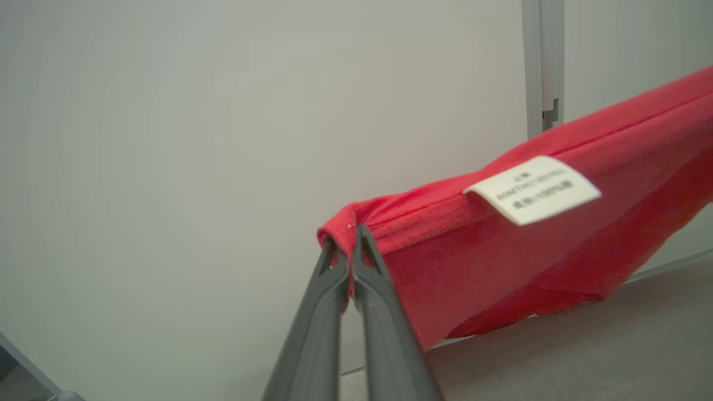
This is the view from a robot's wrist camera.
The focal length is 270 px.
Query: nearer the camera? pixel (437, 28) or pixel (292, 244)
Result: Pixel (437, 28)
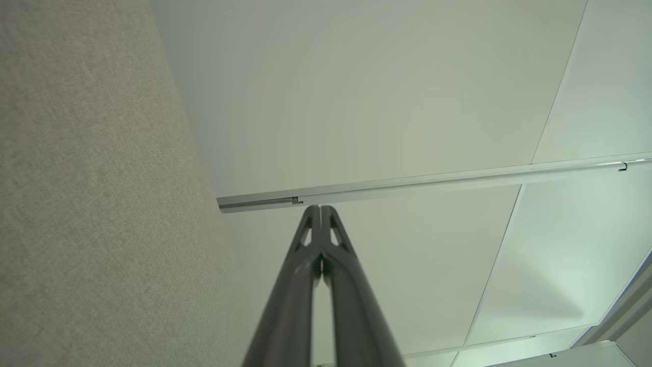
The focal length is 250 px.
Query: nearer the camera? pixel (578, 124) or pixel (136, 191)
Result: Pixel (136, 191)
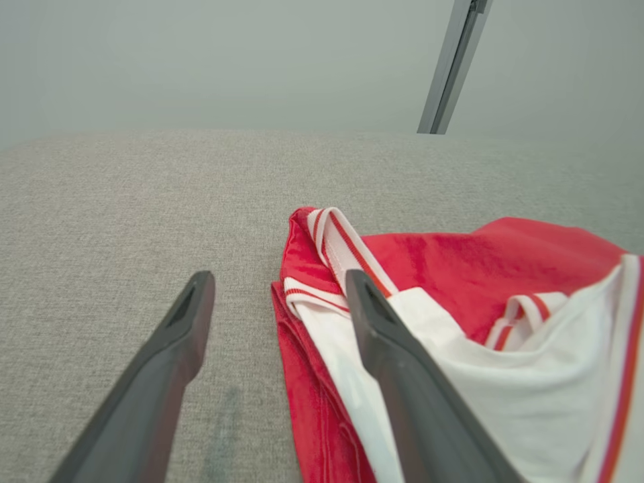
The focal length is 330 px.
Query: nearer the camera? pixel (546, 210) or pixel (627, 426)
Result: Pixel (627, 426)
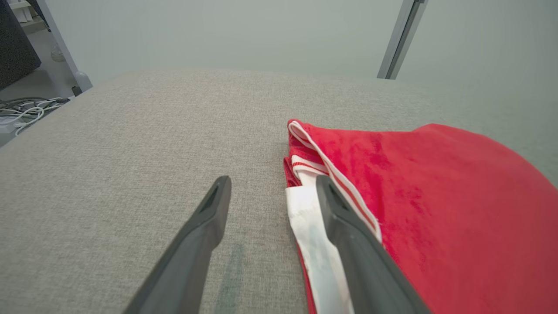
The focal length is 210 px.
Query: nearer the camera? pixel (273, 36) or pixel (501, 216)
Result: Pixel (501, 216)
